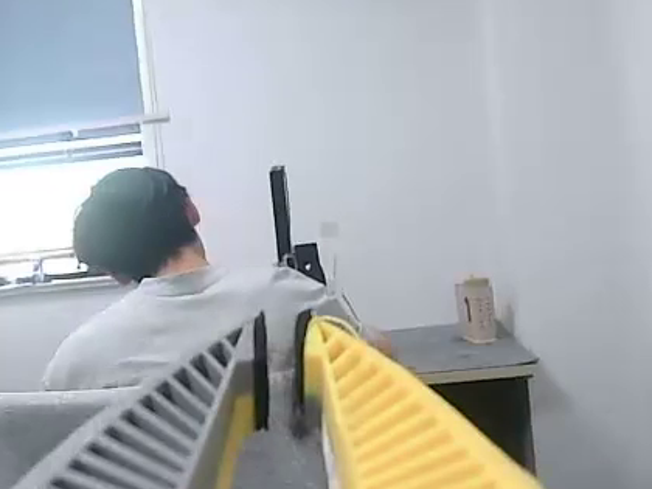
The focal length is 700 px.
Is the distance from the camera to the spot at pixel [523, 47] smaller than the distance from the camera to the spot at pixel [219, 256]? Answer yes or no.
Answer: Yes
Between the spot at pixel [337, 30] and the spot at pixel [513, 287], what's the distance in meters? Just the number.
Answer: 1.15
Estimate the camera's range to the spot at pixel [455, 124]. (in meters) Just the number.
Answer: 2.61
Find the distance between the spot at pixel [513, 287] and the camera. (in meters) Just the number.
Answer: 2.62
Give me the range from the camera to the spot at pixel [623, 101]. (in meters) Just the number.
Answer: 1.90
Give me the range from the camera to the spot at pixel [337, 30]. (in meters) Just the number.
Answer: 2.61
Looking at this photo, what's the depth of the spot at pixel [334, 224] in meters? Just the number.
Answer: 2.67
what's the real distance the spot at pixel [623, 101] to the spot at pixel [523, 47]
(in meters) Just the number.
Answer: 0.52
